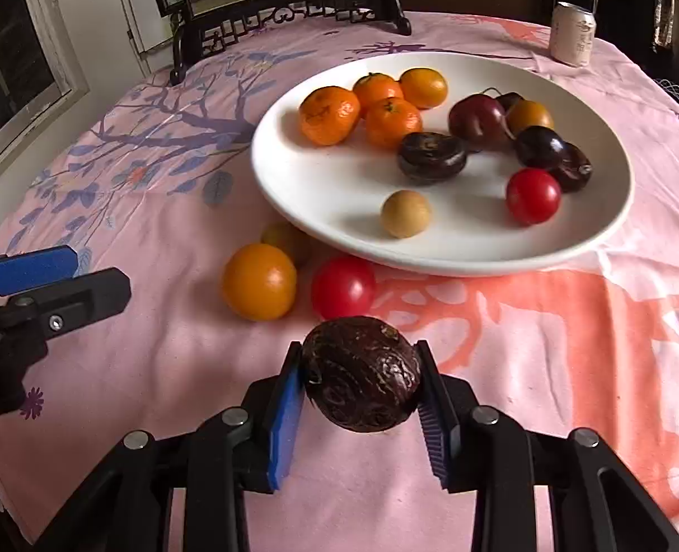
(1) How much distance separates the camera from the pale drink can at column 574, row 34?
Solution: ~28.8cm
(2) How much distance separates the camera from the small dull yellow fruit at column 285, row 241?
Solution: ~16.8cm
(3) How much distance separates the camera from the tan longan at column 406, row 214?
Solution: ~15.9cm
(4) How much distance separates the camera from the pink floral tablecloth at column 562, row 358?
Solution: ~12.9cm
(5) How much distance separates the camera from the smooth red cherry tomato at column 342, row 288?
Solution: ~14.2cm
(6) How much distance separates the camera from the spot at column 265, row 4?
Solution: ~41.8cm
